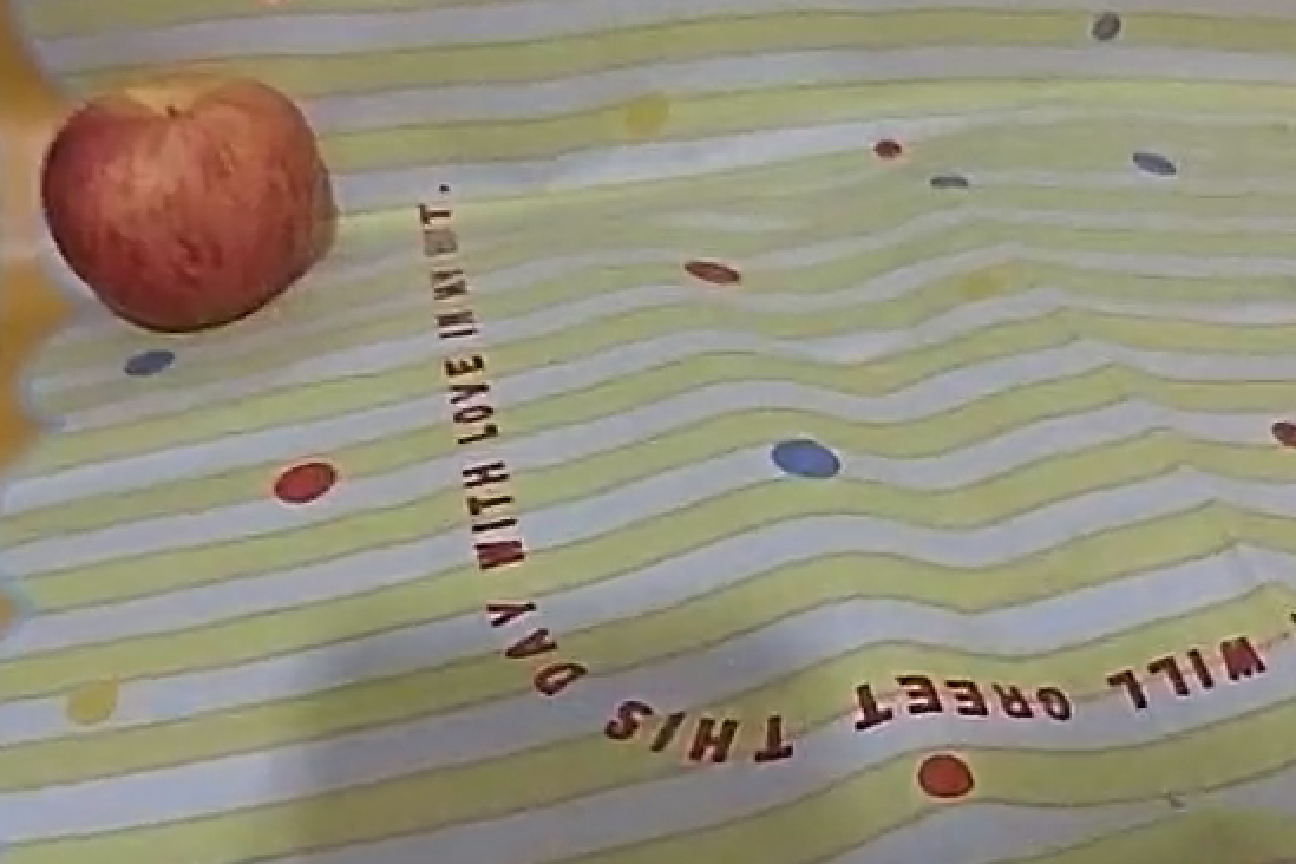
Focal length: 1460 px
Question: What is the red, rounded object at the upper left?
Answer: Apple

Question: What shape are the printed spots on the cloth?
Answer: Round or oval

Question: How much is the width of the red apple at (187,201)?
Answer: 0.078 metres

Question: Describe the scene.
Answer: A piece of fruit sits near the upper left on a wrinkled cloth with green-yellow and pale stripes. The cloth is printed with scattered red, blue, grey and yellow spots. A curving line of dark red lettering runs across it.

Question: What distance separates the red apple at (187,201) from the yellow striped cloth at (766,381)?
Answer: 0.158 metres

